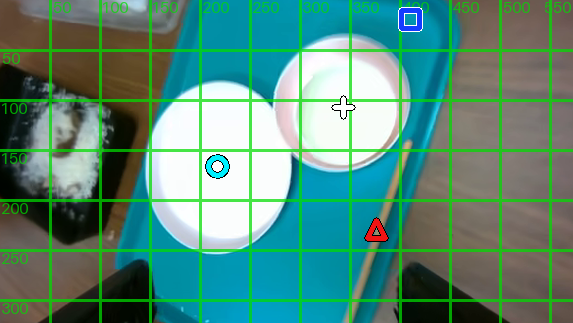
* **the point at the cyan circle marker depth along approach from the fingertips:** 296 millimeters
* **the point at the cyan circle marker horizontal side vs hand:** left
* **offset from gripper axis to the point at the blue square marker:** right 129 millimeters, up 43 millimeters
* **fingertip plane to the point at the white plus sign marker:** 267 millimeters
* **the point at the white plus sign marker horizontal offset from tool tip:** right 66 millimeters
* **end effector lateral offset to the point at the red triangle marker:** right 96 millimeters
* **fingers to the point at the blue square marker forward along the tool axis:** 293 millimeters
